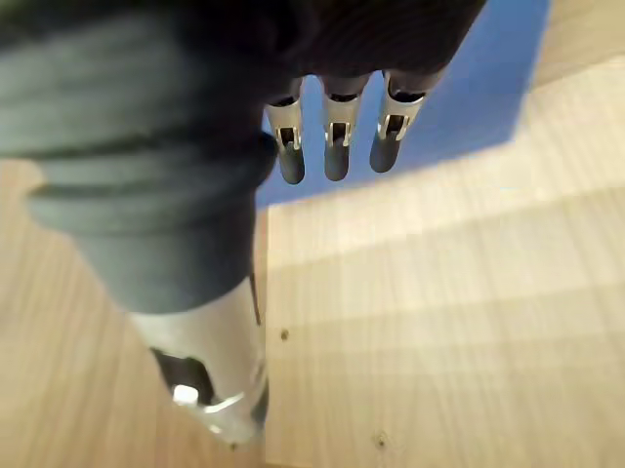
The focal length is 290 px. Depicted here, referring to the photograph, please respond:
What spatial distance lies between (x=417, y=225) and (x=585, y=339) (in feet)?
0.591

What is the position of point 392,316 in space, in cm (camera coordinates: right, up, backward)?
(9.7, -7.9, -33.0)

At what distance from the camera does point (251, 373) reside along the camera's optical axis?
99 mm

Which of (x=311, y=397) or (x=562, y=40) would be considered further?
(x=311, y=397)

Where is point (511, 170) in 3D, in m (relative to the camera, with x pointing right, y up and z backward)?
(0.223, 0.082, -0.318)

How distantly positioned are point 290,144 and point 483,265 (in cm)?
25.7

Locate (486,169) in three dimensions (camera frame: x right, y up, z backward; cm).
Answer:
(20.4, 8.7, -33.1)

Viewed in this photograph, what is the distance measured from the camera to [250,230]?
7.0 cm

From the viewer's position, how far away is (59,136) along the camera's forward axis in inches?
1.73

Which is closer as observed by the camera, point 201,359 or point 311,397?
point 201,359

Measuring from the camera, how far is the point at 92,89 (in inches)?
1.62

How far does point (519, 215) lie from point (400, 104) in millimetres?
254

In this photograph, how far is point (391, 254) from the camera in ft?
1.174

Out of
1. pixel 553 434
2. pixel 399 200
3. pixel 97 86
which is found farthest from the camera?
pixel 399 200

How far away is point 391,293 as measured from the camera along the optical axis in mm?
339

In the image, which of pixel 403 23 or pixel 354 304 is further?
pixel 354 304

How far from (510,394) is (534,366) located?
3.2cm

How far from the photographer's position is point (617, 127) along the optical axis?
281 millimetres

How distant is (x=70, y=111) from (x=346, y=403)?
0.351 m

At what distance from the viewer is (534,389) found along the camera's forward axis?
0.247 m

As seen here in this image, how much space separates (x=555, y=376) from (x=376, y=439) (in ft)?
0.558

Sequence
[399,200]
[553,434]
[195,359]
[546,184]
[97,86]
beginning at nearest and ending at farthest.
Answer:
[97,86] → [195,359] → [553,434] → [546,184] → [399,200]

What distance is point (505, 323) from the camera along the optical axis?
274mm
